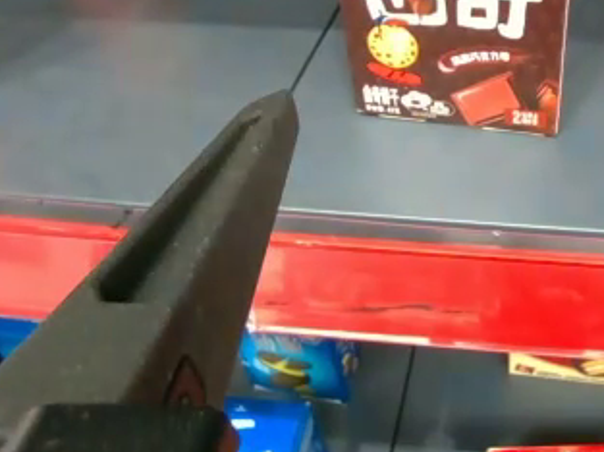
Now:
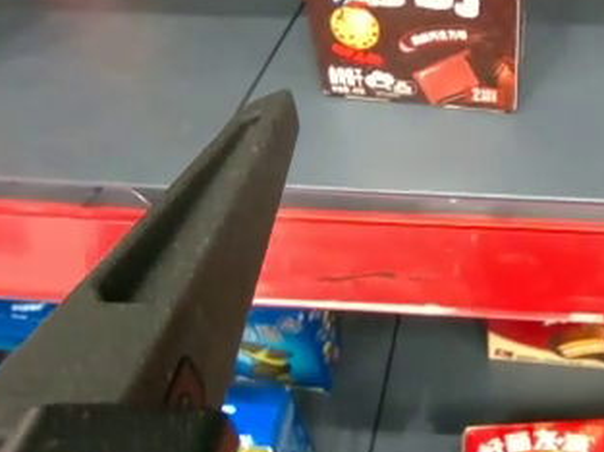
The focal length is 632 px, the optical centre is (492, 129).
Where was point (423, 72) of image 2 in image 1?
[462, 93]
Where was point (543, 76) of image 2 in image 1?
[583, 98]
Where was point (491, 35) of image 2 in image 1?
[535, 58]
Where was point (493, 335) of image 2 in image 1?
[514, 350]
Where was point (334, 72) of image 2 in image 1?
[369, 91]
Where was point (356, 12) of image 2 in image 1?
[394, 30]
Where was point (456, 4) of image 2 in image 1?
[500, 25]
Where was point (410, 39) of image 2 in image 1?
[449, 59]
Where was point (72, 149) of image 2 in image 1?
[100, 167]
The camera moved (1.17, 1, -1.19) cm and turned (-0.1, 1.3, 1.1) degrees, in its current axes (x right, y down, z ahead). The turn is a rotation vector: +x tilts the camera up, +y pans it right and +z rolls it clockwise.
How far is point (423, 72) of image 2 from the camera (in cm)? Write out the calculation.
In image 1: (462, 93)
Lens distortion: small
Without the rotation = (462, 93) rotated by (0.1, -1.3, -1.1) degrees = (447, 93)
Shift in x = 447 − 423 = 24 px
Pixels from centre = 447 − 492 = -45 px
Depth = (focal length × move right − pixels from centre × move ahead) / shift = (632 × 1.17 − (-45) × (-1.19)) / 24 = (739.44 − 53.55) / 24 = 685.89 / 24 = 28.6 cm
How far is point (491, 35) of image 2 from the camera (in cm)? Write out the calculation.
In image 1: (535, 58)
Lens distortion: small
Without the rotation = (535, 58) rotated by (0.1, -1.3, -1.1) degrees = (519, 56)
Shift in x = 519 − 491 = 28 px
Pixels from centre = 519 − 492 = 27 px
Depth = (focal length × move right − pixels from centre × move ahead) / shift = (632 × 1.17 − 27 × (-1.19)) / 28 = (739.44 − (-32.13)) / 28 = 771.57 / 28 = 27.6 cm
